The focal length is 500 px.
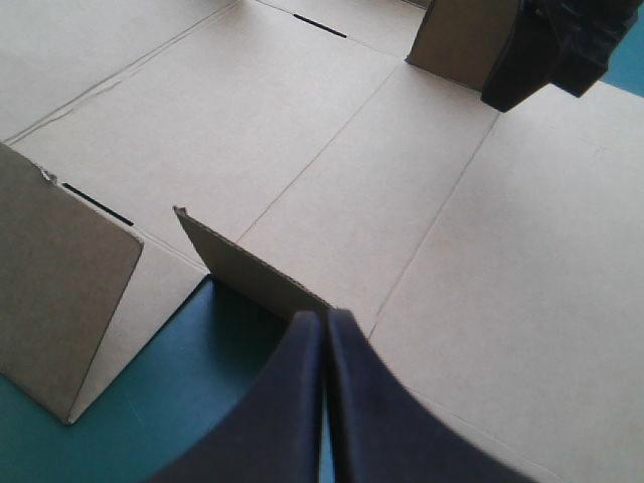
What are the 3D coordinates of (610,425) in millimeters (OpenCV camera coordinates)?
(159, 114, 274)

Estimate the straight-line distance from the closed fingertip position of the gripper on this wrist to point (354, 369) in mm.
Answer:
33

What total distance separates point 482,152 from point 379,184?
98mm

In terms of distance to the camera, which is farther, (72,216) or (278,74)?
(278,74)

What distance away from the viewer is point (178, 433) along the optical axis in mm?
247

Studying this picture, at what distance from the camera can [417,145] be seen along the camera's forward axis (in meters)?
0.400

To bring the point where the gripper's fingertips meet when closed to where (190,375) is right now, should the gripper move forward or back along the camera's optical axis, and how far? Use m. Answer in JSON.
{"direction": "forward", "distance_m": 0.145}

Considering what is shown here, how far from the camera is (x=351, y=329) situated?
104 millimetres

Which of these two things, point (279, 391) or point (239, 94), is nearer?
point (279, 391)

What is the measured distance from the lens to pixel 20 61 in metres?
0.409

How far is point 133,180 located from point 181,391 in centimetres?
15.4

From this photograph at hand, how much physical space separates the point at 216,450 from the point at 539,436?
0.253m

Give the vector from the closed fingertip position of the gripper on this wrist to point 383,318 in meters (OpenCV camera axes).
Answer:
(0.038, 0.029, 0.178)

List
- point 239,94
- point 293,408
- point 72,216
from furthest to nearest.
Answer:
1. point 239,94
2. point 72,216
3. point 293,408

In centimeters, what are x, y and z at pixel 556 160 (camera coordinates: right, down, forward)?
(19.4, -4.6, 40.7)

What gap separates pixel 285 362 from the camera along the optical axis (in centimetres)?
9.1

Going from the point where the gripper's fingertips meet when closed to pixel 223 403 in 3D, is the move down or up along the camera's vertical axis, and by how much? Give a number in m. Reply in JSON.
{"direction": "down", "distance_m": 0.065}

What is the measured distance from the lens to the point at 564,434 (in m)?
0.268

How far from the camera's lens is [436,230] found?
0.345 m

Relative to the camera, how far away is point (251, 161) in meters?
0.368

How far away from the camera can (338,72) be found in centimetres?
45.0

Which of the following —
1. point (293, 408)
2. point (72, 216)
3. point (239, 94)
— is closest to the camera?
point (293, 408)

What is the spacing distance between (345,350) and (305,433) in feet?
0.088

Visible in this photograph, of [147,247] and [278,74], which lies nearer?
[147,247]

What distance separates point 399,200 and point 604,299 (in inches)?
5.74

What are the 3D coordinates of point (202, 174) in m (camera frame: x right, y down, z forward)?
(-0.082, -0.030, 0.354)
